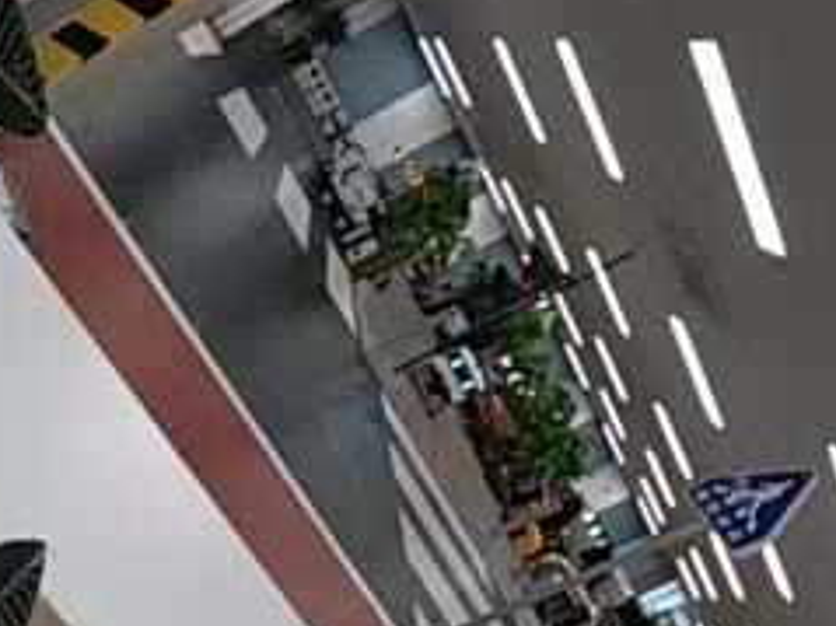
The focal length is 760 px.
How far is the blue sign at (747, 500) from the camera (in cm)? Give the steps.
Actual span ≈ 44.4 cm
Edges: (712, 527), (791, 468)
Apparent span = sqrt((791 - 712)^2 + (527 - 468)^2) = 99 px
Distance from the camera = focal length * actual span / apparent span = 760 * 44.4 / 99 = 340.8 cm
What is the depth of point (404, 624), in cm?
390.2
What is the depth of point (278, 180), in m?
7.17
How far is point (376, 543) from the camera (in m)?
4.20
